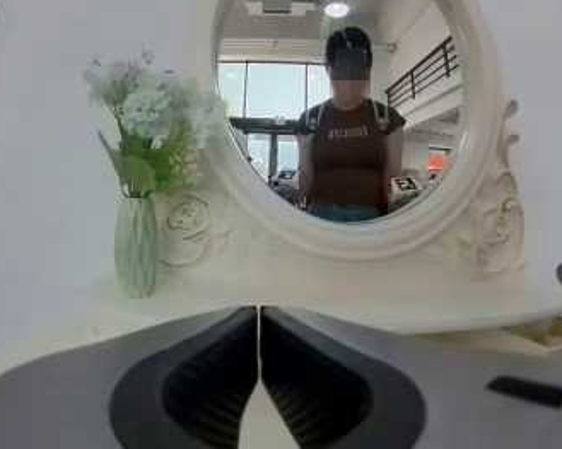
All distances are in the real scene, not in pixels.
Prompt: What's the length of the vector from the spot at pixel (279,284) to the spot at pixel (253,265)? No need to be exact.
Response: 48 mm

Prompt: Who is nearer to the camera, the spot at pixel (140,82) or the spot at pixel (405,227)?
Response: the spot at pixel (140,82)

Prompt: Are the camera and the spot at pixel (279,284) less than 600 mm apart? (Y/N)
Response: Y

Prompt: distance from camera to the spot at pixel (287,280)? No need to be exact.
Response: 392 mm

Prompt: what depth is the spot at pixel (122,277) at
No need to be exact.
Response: 278 mm

